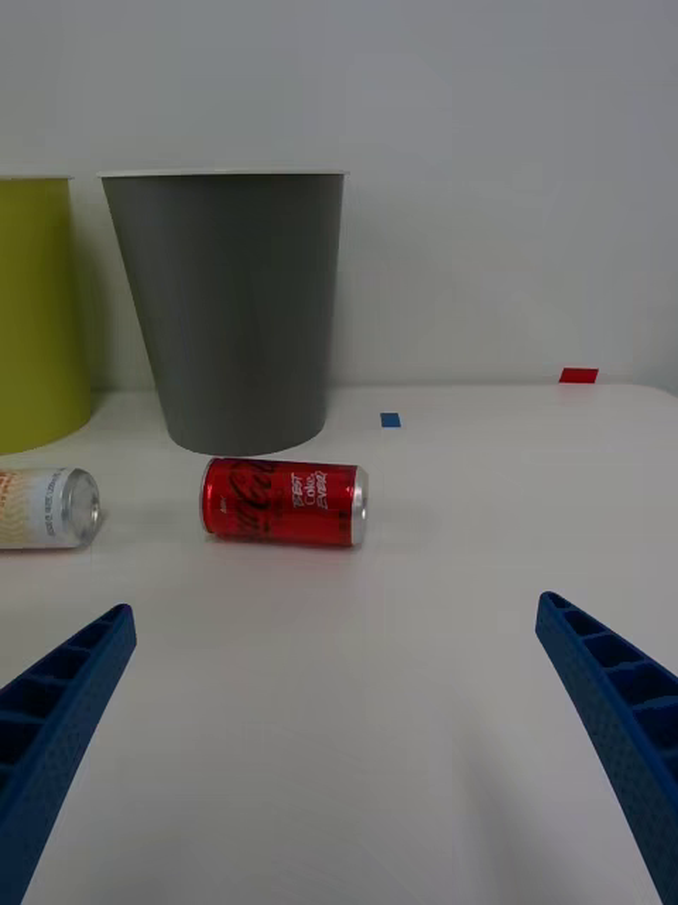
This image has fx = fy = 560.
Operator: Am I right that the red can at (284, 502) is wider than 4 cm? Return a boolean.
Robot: true
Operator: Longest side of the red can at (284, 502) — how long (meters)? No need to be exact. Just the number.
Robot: 0.11
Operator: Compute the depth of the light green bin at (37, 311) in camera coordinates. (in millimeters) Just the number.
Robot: 476
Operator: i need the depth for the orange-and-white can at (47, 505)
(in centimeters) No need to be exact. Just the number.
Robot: 34
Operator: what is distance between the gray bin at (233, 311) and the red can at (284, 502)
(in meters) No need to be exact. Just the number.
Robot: 0.17
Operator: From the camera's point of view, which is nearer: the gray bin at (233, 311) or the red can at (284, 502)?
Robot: red can
